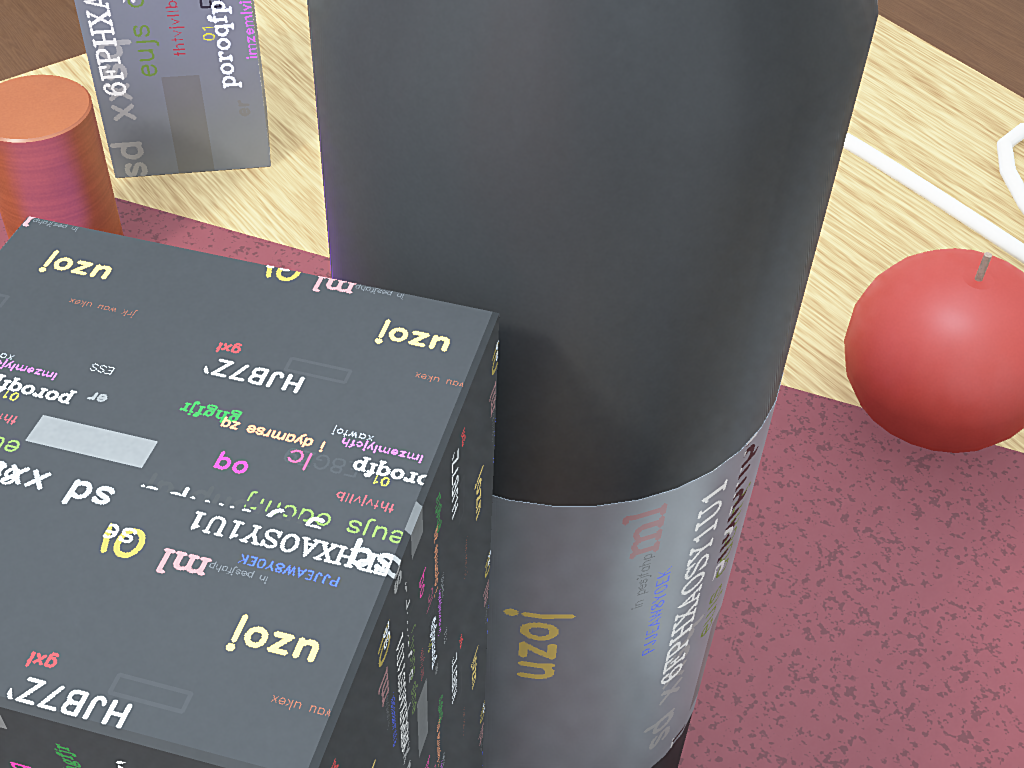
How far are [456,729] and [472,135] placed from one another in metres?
0.110

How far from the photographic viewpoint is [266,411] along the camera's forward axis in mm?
168

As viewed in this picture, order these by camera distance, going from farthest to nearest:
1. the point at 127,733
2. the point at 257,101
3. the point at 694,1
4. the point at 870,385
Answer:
the point at 257,101
the point at 870,385
the point at 694,1
the point at 127,733

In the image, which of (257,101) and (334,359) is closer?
(334,359)

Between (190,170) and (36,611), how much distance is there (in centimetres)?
41.9

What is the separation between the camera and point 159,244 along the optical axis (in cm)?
19.0

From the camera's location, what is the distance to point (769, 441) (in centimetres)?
44.6

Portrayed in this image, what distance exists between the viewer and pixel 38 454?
162 mm

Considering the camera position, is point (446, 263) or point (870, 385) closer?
point (446, 263)

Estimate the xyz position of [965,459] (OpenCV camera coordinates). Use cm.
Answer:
(15.6, 2.6, 44.3)

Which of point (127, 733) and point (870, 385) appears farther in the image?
point (870, 385)

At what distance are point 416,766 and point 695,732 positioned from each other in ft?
0.621

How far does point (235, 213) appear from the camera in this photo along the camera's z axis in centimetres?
52.4

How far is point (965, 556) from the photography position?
414mm

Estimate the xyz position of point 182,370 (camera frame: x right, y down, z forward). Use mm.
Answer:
(-44, -2, 173)

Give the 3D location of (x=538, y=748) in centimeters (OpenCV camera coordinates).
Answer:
(0.6, 8.1, 28.8)

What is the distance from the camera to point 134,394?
0.169m

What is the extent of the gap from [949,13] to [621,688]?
2.243 m

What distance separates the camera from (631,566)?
242 mm

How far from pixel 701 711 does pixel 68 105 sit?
0.967 ft

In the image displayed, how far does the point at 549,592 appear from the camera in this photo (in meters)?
0.244

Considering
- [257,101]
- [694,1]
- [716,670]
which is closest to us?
[694,1]

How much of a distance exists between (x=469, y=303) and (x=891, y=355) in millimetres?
251
